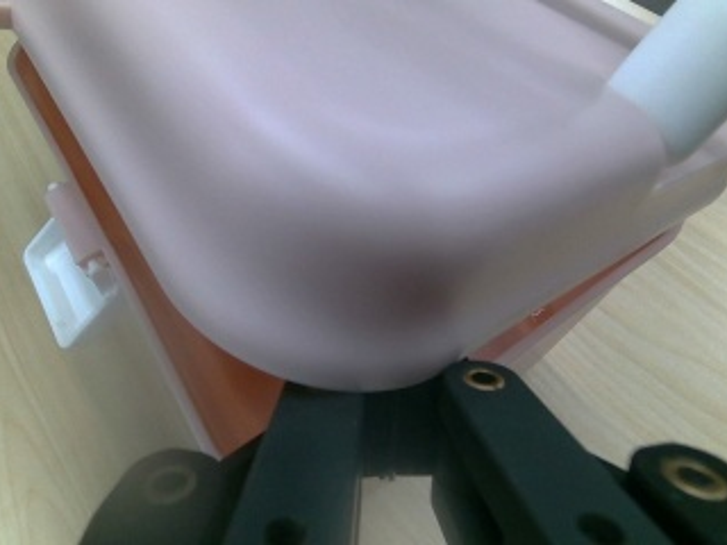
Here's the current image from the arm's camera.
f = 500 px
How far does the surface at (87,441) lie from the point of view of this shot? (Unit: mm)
232 millimetres
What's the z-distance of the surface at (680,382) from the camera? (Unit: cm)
25.4 centimetres
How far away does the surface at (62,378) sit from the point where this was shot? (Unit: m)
0.248 metres
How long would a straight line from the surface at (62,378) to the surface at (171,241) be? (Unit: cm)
22.0 centimetres
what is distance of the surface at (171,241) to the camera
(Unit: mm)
79 millimetres
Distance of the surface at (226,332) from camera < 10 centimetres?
yes
